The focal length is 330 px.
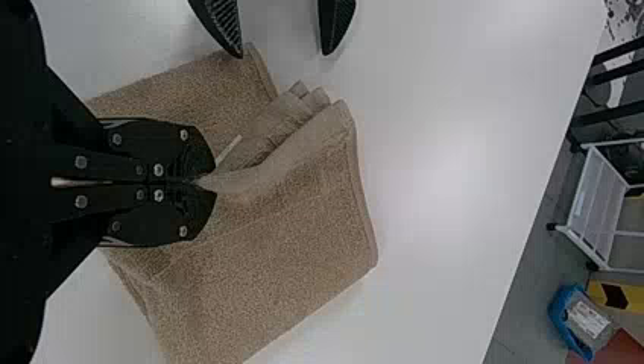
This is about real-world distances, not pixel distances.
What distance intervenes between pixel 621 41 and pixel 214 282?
3.06 m

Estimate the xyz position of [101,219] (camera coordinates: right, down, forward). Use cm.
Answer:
(-9.5, 1.6, 13.8)

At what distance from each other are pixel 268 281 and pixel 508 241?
0.31m

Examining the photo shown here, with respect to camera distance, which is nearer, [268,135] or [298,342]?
[268,135]

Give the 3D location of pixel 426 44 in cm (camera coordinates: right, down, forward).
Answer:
(11.6, -16.0, 38.5)

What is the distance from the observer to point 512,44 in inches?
17.73

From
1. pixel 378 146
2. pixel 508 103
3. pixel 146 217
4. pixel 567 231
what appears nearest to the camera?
pixel 146 217

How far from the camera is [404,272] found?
340mm

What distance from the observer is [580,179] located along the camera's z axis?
5.602 ft

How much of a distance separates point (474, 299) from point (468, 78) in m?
0.27

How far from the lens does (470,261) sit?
14.87 inches

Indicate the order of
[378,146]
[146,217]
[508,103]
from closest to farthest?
[146,217] < [378,146] < [508,103]

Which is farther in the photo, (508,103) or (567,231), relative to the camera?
(567,231)

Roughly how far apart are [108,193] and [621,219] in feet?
8.00

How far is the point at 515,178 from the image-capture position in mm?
424

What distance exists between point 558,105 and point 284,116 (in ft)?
1.43

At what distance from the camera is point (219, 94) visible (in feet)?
0.88

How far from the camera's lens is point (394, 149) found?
1.154ft

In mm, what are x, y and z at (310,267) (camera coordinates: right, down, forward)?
(-14, 74, 278)

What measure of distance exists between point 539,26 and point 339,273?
1.548ft

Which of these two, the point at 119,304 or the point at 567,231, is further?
the point at 567,231

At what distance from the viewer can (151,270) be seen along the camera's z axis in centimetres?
22.4

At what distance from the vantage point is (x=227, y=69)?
27.3 cm
